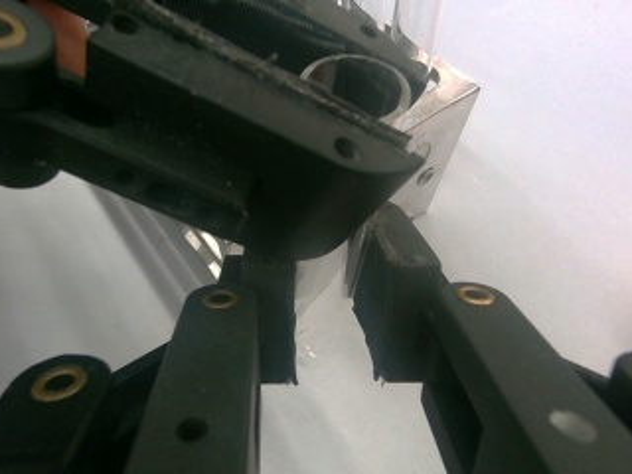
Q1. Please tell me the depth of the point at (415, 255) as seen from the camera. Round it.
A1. 8cm.

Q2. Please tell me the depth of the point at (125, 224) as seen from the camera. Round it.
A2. 20cm.

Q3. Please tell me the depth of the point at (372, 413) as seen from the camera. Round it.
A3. 16cm.

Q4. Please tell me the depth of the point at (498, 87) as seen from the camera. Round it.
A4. 25cm.

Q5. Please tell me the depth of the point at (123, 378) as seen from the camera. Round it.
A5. 6cm.

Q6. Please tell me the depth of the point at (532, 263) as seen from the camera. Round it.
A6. 19cm.

